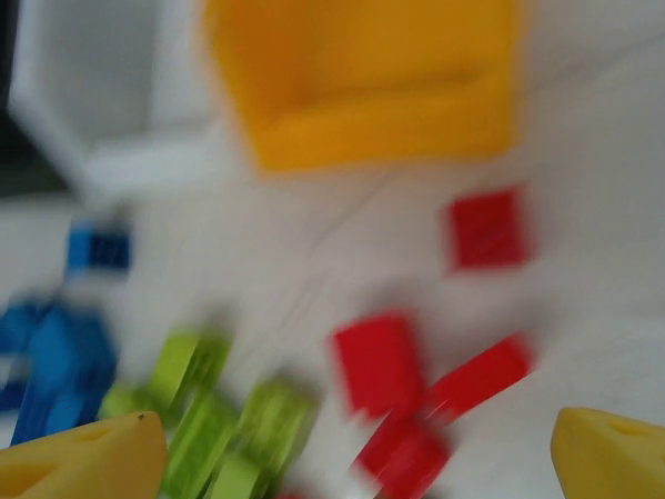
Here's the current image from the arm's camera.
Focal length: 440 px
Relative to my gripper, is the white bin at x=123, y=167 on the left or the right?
Left
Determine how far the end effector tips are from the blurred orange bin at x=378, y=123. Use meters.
Approximately 0.135 m
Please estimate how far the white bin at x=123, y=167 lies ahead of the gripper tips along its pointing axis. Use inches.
Approximately 6.9 in
